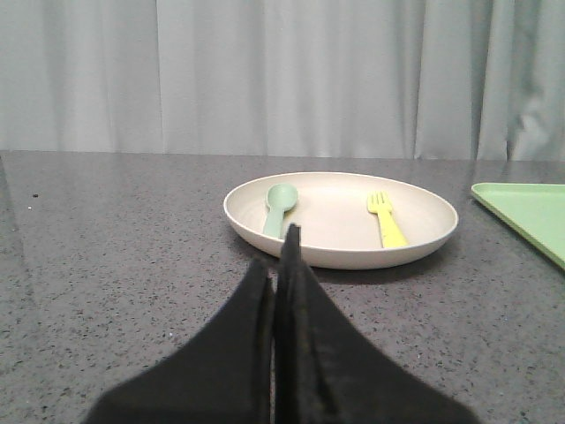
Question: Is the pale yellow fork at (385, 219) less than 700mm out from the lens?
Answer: yes

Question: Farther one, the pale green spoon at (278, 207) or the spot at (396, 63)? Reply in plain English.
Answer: The spot at (396, 63) is further away.

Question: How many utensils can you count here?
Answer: There are two utensils.

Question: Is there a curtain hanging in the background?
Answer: Yes, a pale curtain hangs behind the table.

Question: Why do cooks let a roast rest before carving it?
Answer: So it keeps more of its juices

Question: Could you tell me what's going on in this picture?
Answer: A shallow, cream-colored round dish sits on a dark speckled surface with a green spoon and a yellow fork in it. A flat green item is partly visible at the right edge, and a pale curtain hangs behind. The dark tip of a gripper pokes up from the bottom of the view.

